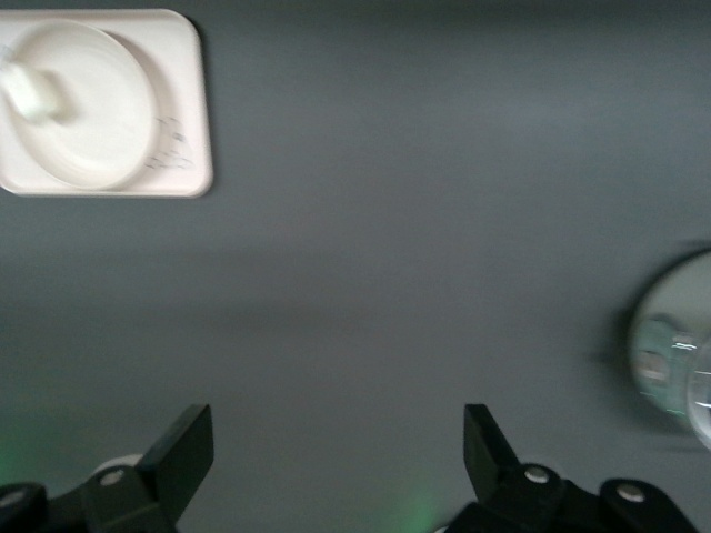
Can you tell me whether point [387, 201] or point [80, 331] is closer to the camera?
Point [387, 201]

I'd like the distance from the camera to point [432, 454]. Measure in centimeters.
66.5 centimetres

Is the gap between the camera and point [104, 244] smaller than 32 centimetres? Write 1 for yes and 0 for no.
0

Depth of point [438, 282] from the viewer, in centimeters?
58.3 centimetres

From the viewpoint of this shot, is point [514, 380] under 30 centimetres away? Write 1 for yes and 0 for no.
0

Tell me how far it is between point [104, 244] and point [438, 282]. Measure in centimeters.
46.9 centimetres

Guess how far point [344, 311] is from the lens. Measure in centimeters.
60.5 centimetres

